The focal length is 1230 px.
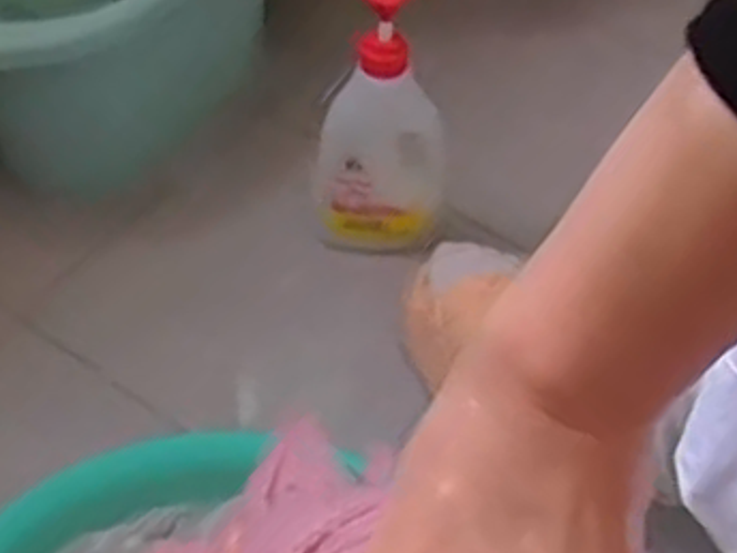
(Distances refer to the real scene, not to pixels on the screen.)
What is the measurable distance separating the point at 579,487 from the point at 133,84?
2.618 feet

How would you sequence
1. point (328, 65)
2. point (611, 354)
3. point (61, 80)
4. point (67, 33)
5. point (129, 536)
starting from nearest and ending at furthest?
point (611, 354), point (129, 536), point (67, 33), point (61, 80), point (328, 65)

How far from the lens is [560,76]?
1185 millimetres

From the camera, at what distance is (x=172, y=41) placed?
1.070 m

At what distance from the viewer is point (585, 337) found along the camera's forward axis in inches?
12.43

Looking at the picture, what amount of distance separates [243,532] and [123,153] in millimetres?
646

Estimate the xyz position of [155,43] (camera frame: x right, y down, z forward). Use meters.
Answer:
(-0.185, -0.202, 1.064)

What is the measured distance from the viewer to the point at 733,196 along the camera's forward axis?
0.283 m

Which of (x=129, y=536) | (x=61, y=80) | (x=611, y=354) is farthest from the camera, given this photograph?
(x=61, y=80)

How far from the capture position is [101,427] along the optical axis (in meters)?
0.922

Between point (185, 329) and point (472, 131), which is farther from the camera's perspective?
point (472, 131)

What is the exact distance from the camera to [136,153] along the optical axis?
105.8 cm

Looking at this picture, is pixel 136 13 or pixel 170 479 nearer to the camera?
pixel 170 479

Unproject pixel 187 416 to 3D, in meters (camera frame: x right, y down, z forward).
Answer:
(-0.134, 0.104, 0.921)

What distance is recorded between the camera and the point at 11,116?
3.336 feet

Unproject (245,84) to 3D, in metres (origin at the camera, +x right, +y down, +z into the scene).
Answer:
(-0.111, -0.173, 1.107)

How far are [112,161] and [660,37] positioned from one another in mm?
544

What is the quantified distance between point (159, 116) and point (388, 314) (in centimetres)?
27.0

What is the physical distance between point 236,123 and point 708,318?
2.760 feet

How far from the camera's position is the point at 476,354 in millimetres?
339

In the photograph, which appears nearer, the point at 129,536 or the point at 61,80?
the point at 129,536

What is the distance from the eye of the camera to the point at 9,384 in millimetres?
952

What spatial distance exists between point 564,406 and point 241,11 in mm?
831
